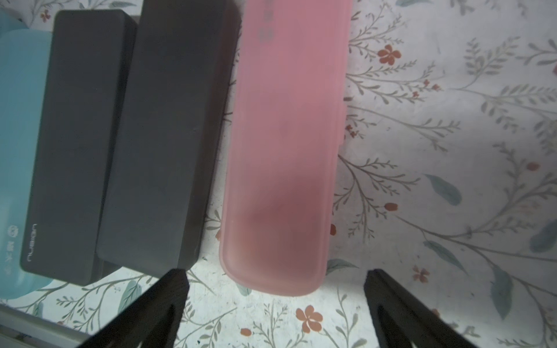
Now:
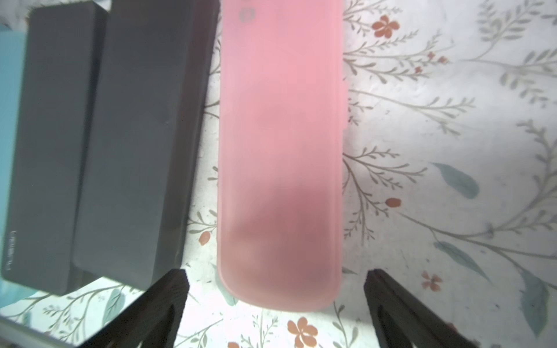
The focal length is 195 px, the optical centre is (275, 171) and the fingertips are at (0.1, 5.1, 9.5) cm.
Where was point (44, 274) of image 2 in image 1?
[66, 265]
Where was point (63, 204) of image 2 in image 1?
[87, 198]
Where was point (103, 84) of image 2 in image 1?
[132, 89]
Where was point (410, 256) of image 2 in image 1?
[403, 253]
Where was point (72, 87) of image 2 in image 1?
[99, 90]
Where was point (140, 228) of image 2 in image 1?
[164, 223]
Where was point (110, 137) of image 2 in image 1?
[137, 138]
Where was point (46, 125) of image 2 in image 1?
[71, 124]
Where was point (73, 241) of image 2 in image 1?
[97, 233]
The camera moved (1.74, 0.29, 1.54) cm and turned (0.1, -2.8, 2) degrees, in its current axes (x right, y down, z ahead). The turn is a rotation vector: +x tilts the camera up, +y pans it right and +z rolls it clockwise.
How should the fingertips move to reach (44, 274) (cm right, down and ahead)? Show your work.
In image 1: (66, 265)
Lens distortion: small
Without the rotation = (66, 265) rotated by (-0.1, 2.8, -2) degrees = (88, 268)
Shift in x = 88 - 44 = 44 px
Pixels from centre = 88 - 275 = -187 px
Depth = (focal length * move right - pixels from centre * move ahead) / shift = (195 * 1.74 - (-187) * 1.54) / 44 = (339.3 - (-287.98)) / 44 = 627.28 / 44 = 14.3 cm
Right of the camera ≈ -17.0 cm
Down from the camera ≈ 7.0 cm
From the fingertips = (right, down, depth) - fingertips = (-17.0, 7.0, 14.3) - (0.1, 5.1, 9.5) = (-17.1, 1.9, 4.8) cm
Is that point where the fingertips would close? no
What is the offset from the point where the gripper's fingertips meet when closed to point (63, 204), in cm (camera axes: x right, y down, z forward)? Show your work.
In image 1: (87, 198)
Lens distortion: small
Without the rotation = (87, 198) rotated by (-0.1, 2.8, -2) degrees = (106, 203)
Shift in x = 106 - 63 = 43 px
Pixels from centre = 106 - 275 = -169 px
Depth = (focal length * move right - pixels from centre * move ahead) / shift = (195 * 1.74 - (-169) * 1.54) / 43 = (339.3 - (-260.26)) / 43 = 599.56 / 43 = 13.9 cm
Right of the camera ≈ -15.2 cm
Down from the camera ≈ 2.2 cm
From the fingertips = (right, down, depth) - fingertips = (-15.2, 2.2, 13.9) - (0.1, 5.1, 9.5) = (-15.3, -2.9, 4.4) cm
Is that point where the fingertips would close? no
